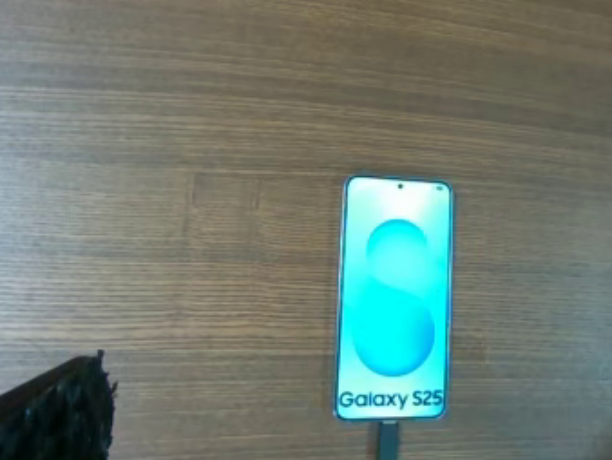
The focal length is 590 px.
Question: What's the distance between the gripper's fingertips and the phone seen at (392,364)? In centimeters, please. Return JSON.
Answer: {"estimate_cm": 27.0}

